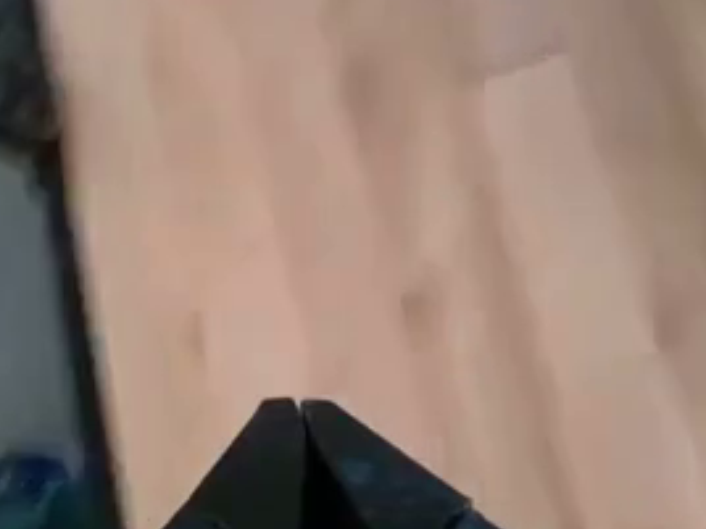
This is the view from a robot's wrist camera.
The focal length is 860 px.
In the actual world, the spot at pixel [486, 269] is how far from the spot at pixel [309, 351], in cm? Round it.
Approximately 8 centimeters
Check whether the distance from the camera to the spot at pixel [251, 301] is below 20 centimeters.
Nope
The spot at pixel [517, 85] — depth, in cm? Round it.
Approximately 37 centimeters
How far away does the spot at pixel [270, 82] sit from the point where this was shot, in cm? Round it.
Approximately 40 centimeters
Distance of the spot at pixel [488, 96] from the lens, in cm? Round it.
Approximately 37 centimeters
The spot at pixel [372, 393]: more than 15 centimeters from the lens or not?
Yep
